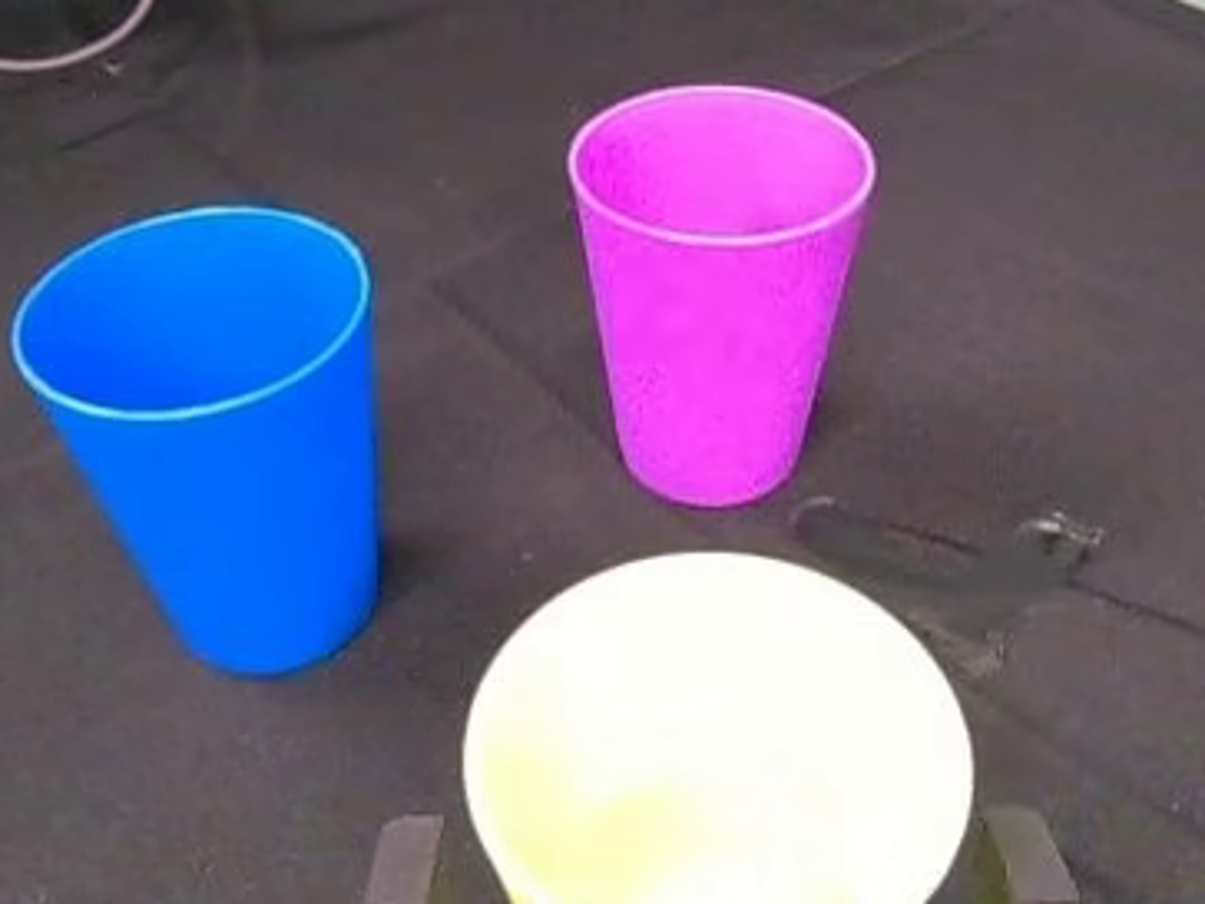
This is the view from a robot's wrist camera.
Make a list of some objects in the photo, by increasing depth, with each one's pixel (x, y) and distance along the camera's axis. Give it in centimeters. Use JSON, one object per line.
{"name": "blue cup", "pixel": [206, 372], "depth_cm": 27.5}
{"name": "purple cup", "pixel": [720, 223], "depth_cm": 31.3}

